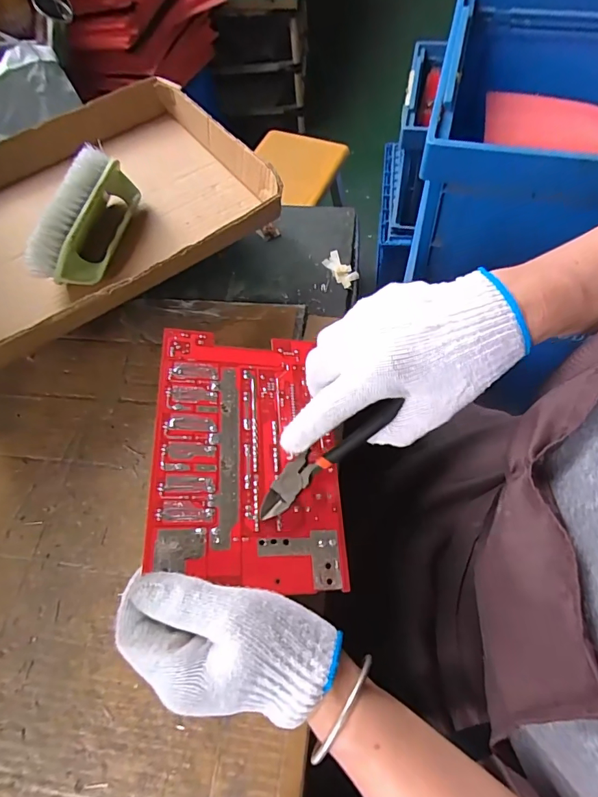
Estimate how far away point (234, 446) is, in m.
0.312
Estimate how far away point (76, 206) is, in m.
0.349
